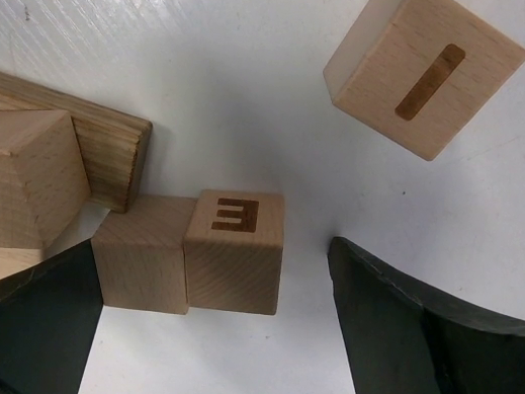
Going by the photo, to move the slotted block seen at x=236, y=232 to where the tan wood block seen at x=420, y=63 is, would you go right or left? Right
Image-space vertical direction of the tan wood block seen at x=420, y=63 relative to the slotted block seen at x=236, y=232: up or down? Up
